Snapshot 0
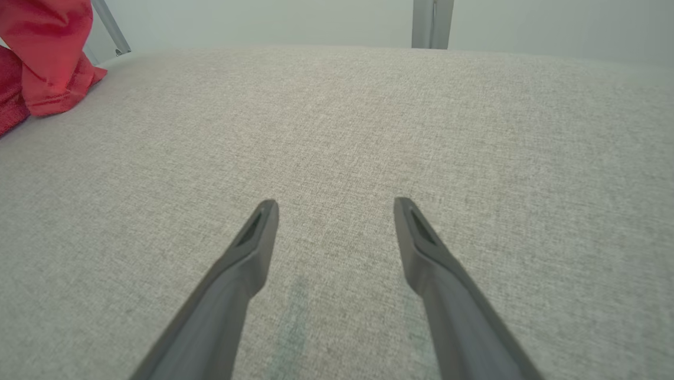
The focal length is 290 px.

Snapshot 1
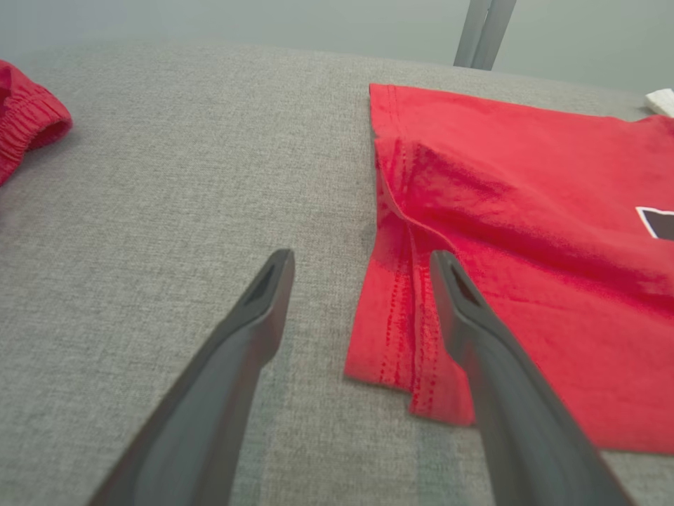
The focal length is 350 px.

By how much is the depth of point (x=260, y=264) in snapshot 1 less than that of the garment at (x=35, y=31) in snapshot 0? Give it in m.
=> 0.146 m
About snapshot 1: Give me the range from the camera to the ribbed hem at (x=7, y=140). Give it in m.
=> 0.168 m
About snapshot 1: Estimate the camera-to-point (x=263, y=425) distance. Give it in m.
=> 0.110 m
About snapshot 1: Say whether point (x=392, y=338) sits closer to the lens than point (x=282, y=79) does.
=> yes
